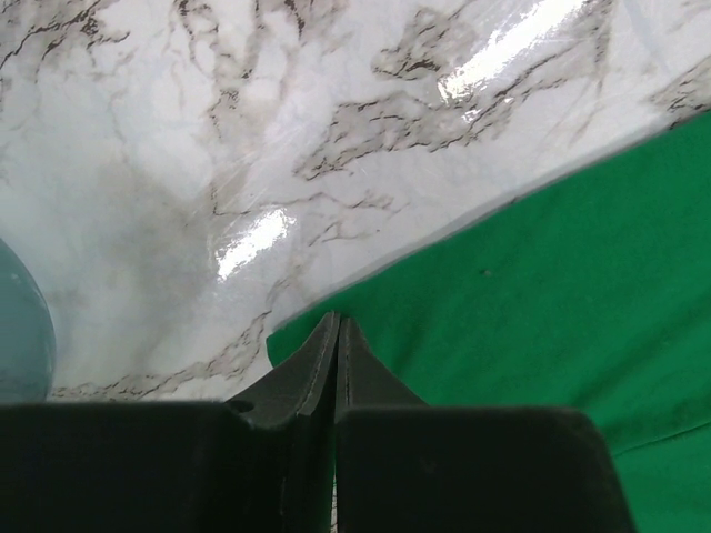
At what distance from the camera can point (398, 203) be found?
14.9 centimetres

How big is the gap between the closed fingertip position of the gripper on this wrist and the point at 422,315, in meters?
0.03

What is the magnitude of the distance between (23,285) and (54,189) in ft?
0.12

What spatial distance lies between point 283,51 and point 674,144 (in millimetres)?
129

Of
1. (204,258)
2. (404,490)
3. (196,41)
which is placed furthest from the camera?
(204,258)

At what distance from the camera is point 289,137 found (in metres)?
0.14

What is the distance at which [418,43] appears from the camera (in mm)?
134

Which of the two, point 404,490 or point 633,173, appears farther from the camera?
point 633,173

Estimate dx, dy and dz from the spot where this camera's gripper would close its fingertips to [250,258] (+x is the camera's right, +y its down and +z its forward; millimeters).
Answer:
(-32, -24, 6)

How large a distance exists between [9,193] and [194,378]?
0.300 ft

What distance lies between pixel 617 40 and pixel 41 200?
0.20 m

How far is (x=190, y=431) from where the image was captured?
32 millimetres

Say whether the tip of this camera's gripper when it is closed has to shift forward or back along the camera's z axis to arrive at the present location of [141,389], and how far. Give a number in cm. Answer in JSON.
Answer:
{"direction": "forward", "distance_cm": 2.3}

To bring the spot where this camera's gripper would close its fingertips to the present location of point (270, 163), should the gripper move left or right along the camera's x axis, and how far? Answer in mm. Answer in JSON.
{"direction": "left", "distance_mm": 23}

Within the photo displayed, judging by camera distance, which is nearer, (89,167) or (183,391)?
(89,167)

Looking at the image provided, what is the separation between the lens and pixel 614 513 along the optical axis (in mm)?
29

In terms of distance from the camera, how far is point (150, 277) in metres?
0.16

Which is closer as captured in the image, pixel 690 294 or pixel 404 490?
pixel 404 490

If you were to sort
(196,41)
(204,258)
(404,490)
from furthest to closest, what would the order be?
(204,258) → (196,41) → (404,490)

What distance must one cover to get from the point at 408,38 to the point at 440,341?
0.337 ft

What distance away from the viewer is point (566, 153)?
144 millimetres

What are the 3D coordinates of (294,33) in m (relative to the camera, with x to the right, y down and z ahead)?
(-0.020, -0.074, 0.134)

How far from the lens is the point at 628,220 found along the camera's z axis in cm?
14.6

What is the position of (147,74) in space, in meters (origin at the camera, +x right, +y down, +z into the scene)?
(-0.067, -0.063, 0.137)

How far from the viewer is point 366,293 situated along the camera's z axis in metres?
0.16

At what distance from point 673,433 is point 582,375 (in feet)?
0.15

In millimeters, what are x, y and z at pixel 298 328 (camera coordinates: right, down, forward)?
(-22, 21, 162)
